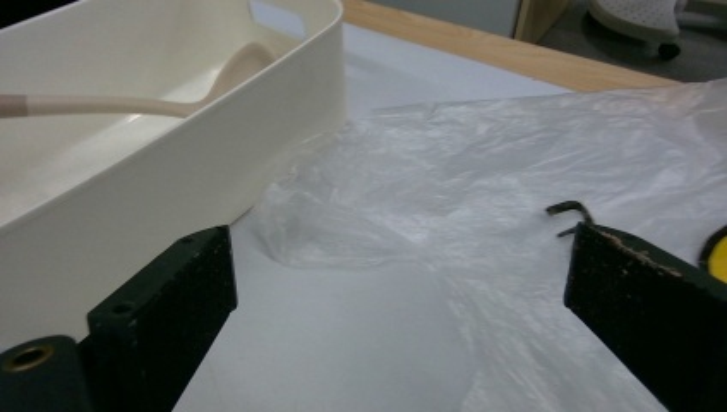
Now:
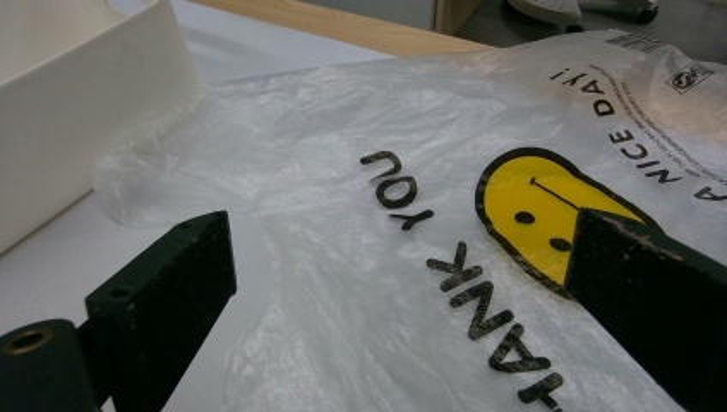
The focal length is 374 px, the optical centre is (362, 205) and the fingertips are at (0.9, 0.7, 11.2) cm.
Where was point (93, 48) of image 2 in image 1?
[282, 73]
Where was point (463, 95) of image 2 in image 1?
[673, 142]
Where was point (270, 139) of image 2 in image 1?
[442, 178]
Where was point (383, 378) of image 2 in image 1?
out of view
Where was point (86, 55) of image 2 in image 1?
[275, 81]
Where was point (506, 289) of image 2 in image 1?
out of view
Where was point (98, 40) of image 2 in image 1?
[287, 64]
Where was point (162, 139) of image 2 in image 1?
[321, 169]
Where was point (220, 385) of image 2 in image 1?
out of view
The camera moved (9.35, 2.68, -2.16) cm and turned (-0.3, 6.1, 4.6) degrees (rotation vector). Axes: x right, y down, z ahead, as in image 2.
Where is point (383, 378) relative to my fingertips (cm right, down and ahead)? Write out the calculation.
Same point in image 1: out of view, so can't triangulate
Depth ≈ 18.2 cm
Right of the camera = (x − centre x) × depth / focal length = (383 − 362) × 18.2 / 374 = 1.0 cm
Down from the camera = (y − centre y) × depth / focal length = (378 − 205) × 18.2 / 374 = 8.4 cm
Offset = (right, down, depth) − fingertips = (1.0, 8.4, 18.2) − (0.9, 0.7, 11.2) = (0.1, 7.7, 7.0) cm
Would closing now pinch that exact spot? no
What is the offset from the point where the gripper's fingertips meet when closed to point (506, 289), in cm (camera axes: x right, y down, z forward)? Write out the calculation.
Same point in image 1: out of view, so can't triangulate
Depth ≈ 20.7 cm
Right of the camera = (x − centre x) × depth / focal length = (506 − 362) × 20.7 / 374 = 8.0 cm
Down from the camera = (y − centre y) × depth / focal length = (289 − 205) × 20.7 / 374 = 4.6 cm
Offset = (right, down, depth) − fingertips = (8.0, 4.6, 20.7) − (0.9, 0.7, 11.2) = (7.1, 3.9, 9.5) cm
Would closing now pinch that exact spot? no
